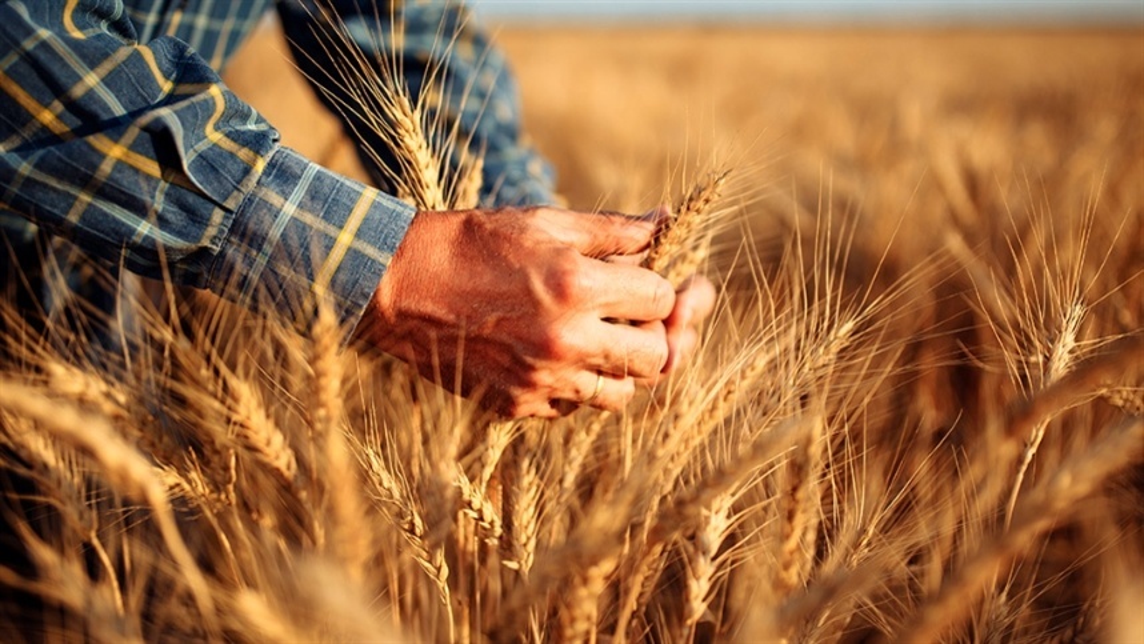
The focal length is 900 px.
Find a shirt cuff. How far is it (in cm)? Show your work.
Pixel: (308, 243)
Edges: (210, 272), (415, 211)
Size in the image = √((415 - 210)² + (272 - 211)²) = 214 px
Real size ≈ 9.5 cm
Depth = focal length · real size / size in the image = 900 · 9.5 / 214 = 40.0 cm
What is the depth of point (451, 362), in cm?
41.8
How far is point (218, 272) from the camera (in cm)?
40.4
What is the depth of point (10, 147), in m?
0.381
